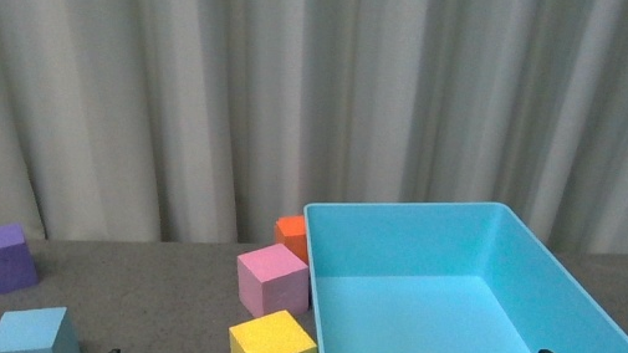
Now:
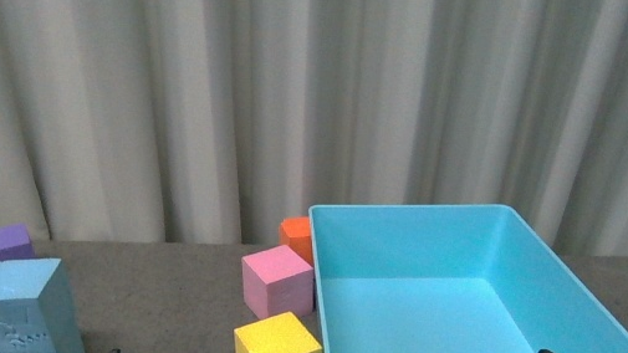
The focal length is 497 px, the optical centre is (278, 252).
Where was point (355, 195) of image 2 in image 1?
[350, 193]
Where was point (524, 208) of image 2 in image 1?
[519, 205]
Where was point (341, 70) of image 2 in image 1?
[336, 68]
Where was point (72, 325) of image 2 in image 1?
[67, 324]
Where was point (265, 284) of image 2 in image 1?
[260, 282]
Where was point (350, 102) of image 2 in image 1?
[345, 101]
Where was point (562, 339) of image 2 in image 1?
[557, 337]
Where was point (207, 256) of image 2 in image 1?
[202, 255]
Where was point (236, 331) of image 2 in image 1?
[232, 329]
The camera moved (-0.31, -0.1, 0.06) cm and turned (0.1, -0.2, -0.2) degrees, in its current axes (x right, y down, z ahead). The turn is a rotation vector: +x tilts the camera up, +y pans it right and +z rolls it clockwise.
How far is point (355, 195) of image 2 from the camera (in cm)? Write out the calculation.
Same point in image 1: (350, 193)
Lens distortion: small
With the camera's turn undone = (350, 193) rotated by (-0.1, 0.2, 0.2) degrees = (352, 194)
Parallax in x = 352 - 355 = -3 px, too small to triangulate
Estimated depth ≈ 73.5 cm
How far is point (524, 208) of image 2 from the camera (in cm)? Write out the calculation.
Same point in image 1: (519, 205)
Lens distortion: small
With the camera's turn undone = (519, 205) rotated by (-0.1, 0.2, 0.2) degrees = (521, 207)
Parallax in x = 521 - 524 = -3 px, too small to triangulate
Estimated depth ≈ 71.5 cm
